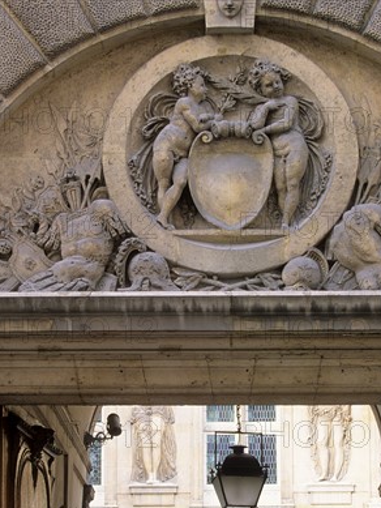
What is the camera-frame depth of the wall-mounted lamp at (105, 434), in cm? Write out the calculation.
Edge pixels: (83, 440), (121, 422)
True size across the line of sight ≈ 32.2 cm
Apparent size = √((121 - 83)² + (440 - 422)²) = 42 px
Focal length ≈ 1870 px
Distance = focal length · true size / apparent size = 1870 · 32.2 / 42 = 1433.7 cm
